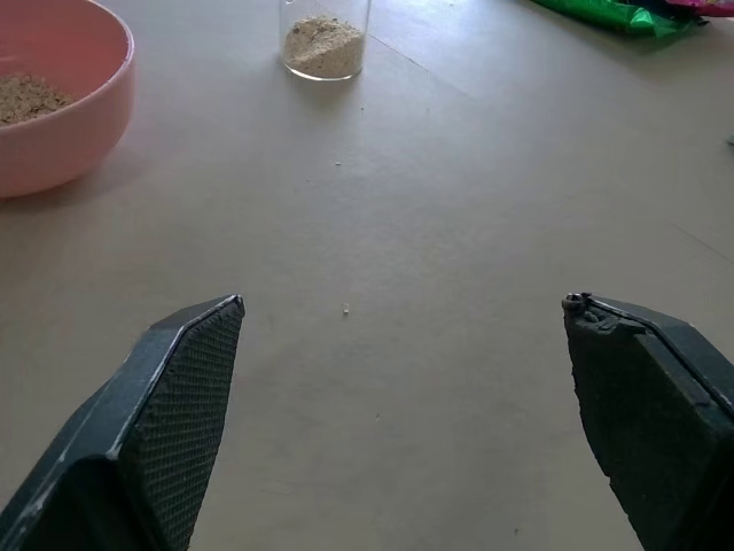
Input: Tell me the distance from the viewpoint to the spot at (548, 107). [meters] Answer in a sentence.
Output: Along the camera's viewing axis, the spot at (548, 107) is 0.35 m out.
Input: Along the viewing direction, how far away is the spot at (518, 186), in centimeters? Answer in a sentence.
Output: The distance from the camera to the spot at (518, 186) is 29 cm.
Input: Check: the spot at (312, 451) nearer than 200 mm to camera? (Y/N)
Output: Y
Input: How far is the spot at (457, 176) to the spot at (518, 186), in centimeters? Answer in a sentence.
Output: Taking depth into account, the spot at (457, 176) and the spot at (518, 186) are 4 cm apart.
